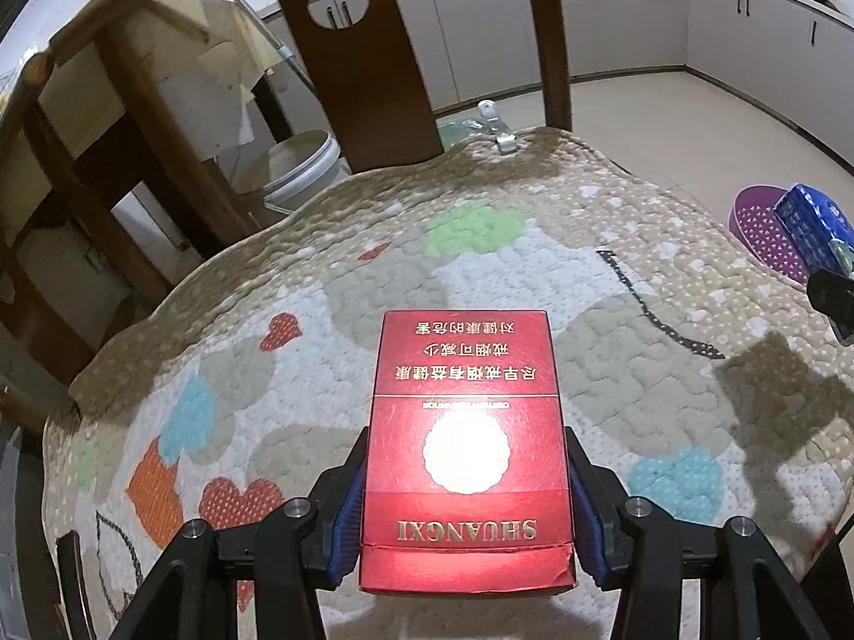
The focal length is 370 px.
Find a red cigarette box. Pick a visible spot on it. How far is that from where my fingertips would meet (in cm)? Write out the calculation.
Where the fingertips would meet: pixel (467, 435), depth: about 13.1 cm
Red cigarette box: pixel (465, 421), depth: about 9.7 cm
Forward = object depth - fingertip depth = 9.7 - 13.1 = -3.4 cm
Right of the fingertips: about -0.1 cm
Down from the fingertips: about -1.3 cm
Distance = sqrt(forward^2 + right^2 + down^2) = sqrt((-3.4)^2 + (-0.1)^2 + (-1.3)^2) = 3.6 cm
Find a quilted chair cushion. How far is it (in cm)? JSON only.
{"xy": [363, 276], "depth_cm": 30.3}
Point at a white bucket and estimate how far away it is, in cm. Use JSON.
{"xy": [302, 168], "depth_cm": 69.7}
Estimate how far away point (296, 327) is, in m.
0.284
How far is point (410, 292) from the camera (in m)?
0.276
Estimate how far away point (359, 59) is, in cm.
23.5
